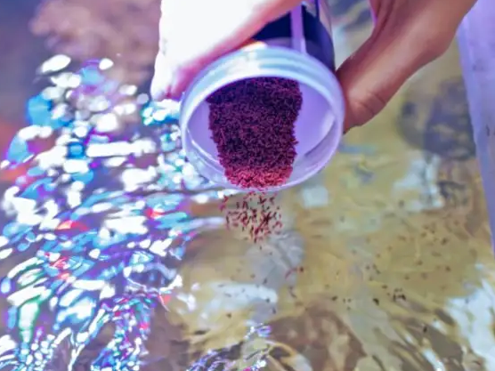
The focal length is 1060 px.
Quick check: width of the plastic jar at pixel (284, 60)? 68 mm.
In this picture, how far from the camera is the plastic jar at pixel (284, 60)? 367 mm.
